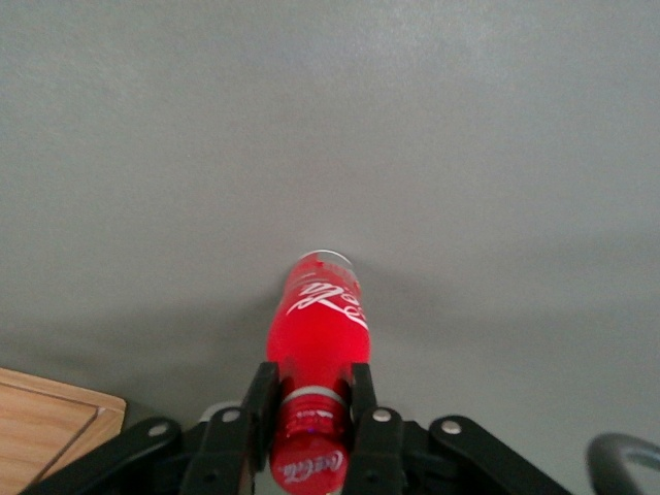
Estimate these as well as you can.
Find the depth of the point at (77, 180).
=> 27.8cm.
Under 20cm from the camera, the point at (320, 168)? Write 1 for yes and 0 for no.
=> 0
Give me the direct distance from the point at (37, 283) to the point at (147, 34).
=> 19.5cm.
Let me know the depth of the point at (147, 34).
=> 26.2cm.
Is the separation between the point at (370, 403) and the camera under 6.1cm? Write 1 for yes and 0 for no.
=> 0
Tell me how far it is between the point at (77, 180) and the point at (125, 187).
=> 3.3cm.
